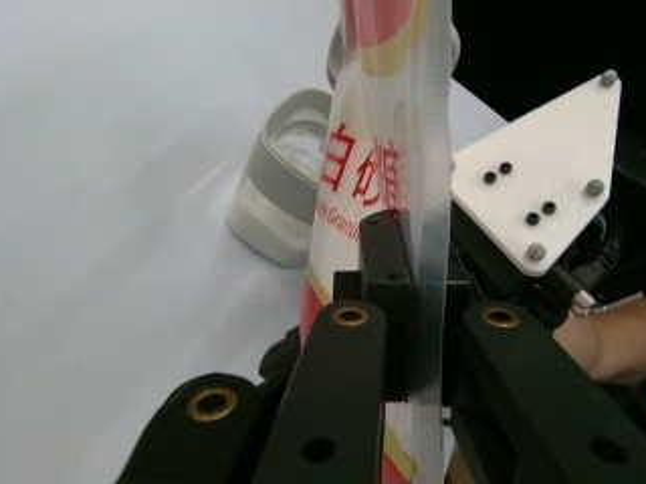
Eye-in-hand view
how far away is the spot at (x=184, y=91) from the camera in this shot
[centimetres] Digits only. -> 37.7
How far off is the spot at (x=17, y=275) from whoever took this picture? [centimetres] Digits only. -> 26.7
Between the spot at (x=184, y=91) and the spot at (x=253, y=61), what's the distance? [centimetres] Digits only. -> 8.4
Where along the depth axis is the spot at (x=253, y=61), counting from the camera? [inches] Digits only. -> 16.7
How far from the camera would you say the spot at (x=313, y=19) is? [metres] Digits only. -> 0.490
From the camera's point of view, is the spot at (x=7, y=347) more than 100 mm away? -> yes
